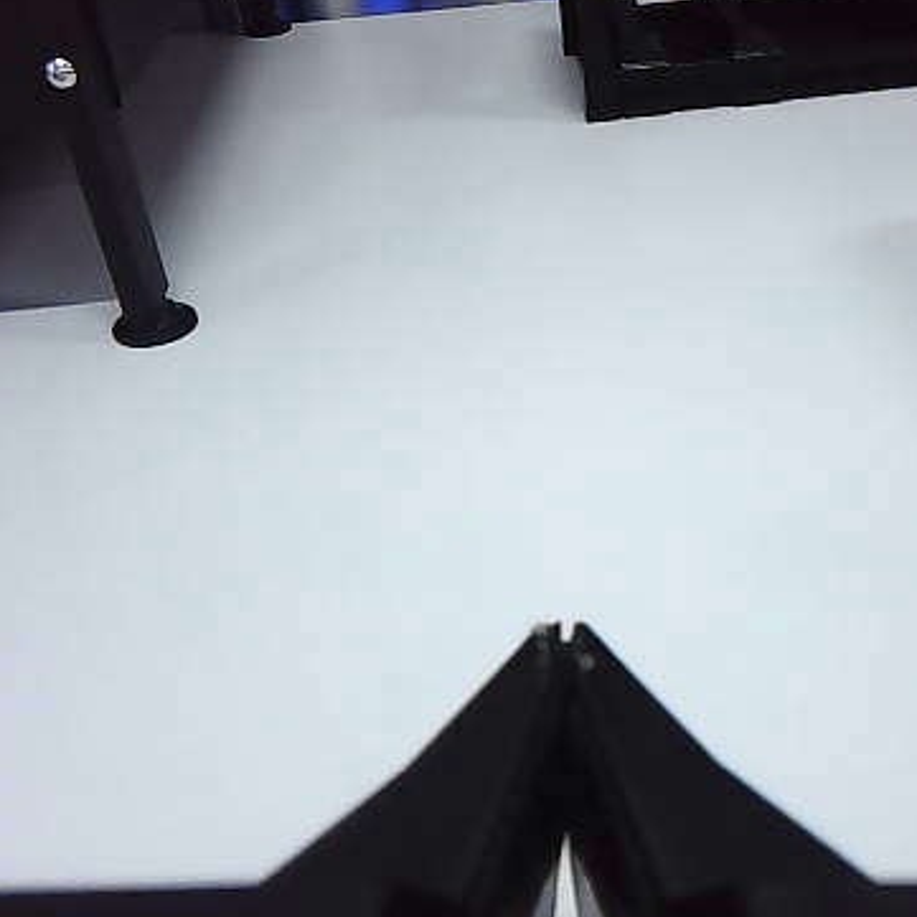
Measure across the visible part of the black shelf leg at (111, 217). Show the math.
True size ~ 8.4 cm
Edge pixels: (67, 105), (162, 343)
Apparent size = sqrt((162 - 67)**2 + (343 - 105)**2) = 256 px
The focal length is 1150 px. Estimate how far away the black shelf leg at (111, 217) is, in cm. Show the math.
Distance = focal length * true size / apparent size = 1150 * 8.4 / 256 = 37.7 cm
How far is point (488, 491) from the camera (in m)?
0.318
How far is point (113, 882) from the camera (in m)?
0.225
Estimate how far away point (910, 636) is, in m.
0.266
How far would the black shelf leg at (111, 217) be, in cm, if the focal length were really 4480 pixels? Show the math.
Distance = focal length * true size / apparent size = 4480 * 8.4 / 256 = 147.0 cm
